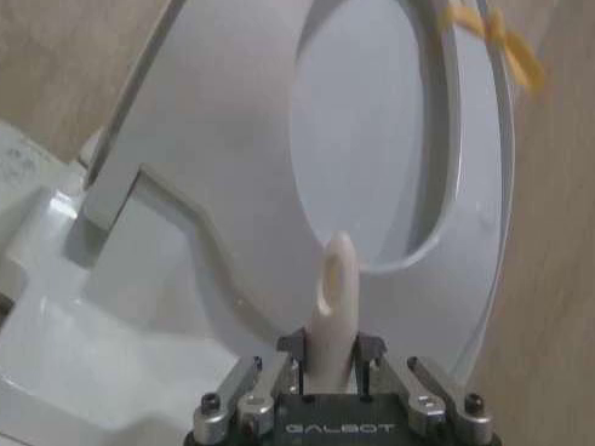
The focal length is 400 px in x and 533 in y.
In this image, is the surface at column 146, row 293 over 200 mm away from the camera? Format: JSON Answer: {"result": true}
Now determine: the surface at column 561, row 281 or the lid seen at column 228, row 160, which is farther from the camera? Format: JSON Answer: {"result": "surface at column 561, row 281"}
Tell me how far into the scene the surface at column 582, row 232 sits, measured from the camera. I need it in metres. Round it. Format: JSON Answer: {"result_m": 0.66}
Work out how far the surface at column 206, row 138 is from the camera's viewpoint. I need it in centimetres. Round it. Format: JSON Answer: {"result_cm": 30}
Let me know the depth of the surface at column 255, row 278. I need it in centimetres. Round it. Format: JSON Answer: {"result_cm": 33}
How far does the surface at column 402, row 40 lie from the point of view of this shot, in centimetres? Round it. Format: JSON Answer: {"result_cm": 48}
